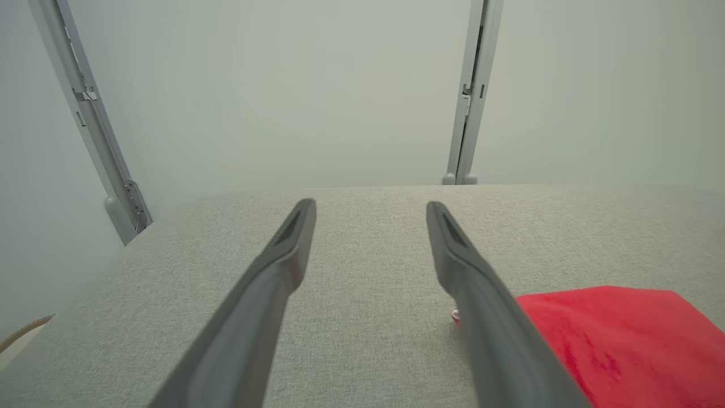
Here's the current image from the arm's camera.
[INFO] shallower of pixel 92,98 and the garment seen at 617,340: The garment seen at 617,340
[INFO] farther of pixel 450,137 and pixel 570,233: Pixel 450,137
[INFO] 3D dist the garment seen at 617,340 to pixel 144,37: 0.997 meters
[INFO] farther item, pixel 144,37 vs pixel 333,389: Pixel 144,37
